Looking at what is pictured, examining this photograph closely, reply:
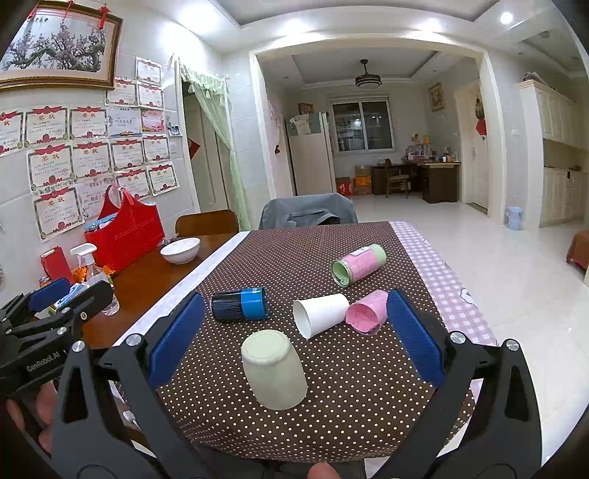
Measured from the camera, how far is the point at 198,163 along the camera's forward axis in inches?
95.87

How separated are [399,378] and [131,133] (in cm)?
159.9

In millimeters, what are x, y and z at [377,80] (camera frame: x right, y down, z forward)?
(1403, -2501, 3081)

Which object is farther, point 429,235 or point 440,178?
point 440,178

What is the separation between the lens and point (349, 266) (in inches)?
19.18

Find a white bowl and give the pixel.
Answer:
(180, 251)

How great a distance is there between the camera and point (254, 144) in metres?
2.48

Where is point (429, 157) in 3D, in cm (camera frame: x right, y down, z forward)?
(293.1, -152.5, 415.8)

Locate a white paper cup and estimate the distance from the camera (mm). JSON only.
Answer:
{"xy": [320, 313], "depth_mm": 356}

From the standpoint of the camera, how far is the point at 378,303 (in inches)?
13.77

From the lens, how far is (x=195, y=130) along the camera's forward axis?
2.31m

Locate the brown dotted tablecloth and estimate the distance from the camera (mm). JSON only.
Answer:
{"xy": [286, 265], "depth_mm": 663}

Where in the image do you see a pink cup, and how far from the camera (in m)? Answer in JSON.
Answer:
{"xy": [366, 311], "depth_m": 0.355}

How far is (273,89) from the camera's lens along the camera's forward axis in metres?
3.25

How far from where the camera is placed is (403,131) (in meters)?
4.52

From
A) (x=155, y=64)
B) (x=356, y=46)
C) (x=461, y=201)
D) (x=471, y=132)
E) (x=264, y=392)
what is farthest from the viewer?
(x=461, y=201)

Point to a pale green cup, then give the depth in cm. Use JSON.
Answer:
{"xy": [274, 370], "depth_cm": 21.9}

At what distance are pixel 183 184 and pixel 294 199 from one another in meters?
0.95

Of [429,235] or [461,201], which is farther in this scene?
[461,201]

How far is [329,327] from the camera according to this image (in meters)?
0.37

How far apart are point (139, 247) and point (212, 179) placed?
1763 mm

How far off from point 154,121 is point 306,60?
2.99 m
